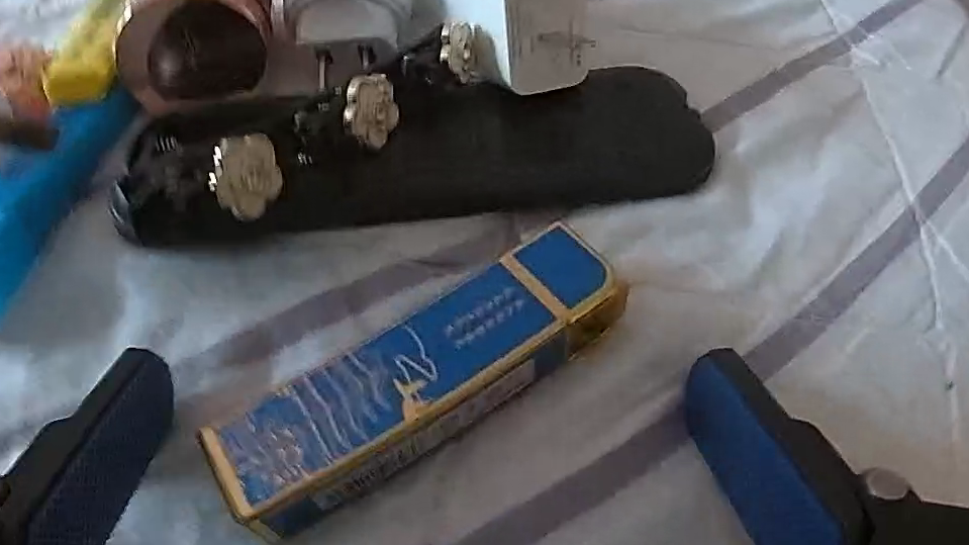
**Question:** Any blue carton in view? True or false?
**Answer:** True

